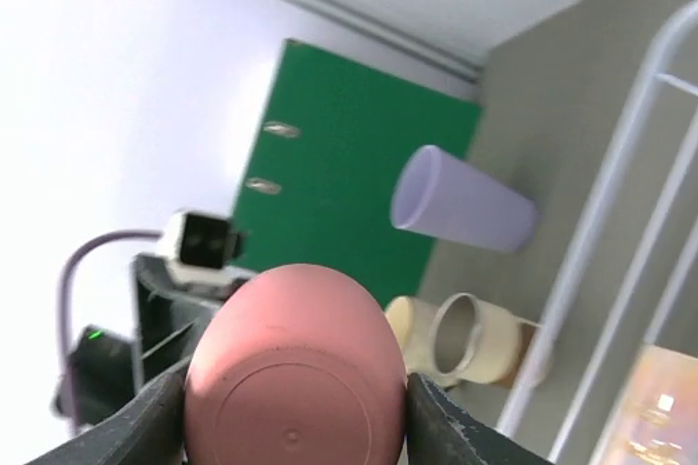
Planning a pinch grasp on the lilac plastic tumbler located at (464, 199): how wide is it? Roughly is fine. Spell it out.
Answer:
Seven centimetres
From where this photo was taken, how far away is the lilac plastic tumbler located at (464, 199)? Roughly is fine. Spell it out.
Answer:
Fifty-two centimetres
The lilac plastic tumbler located at (464, 199), length end to end? Roughly is fine. Spell it out.
Answer:
Fifteen centimetres
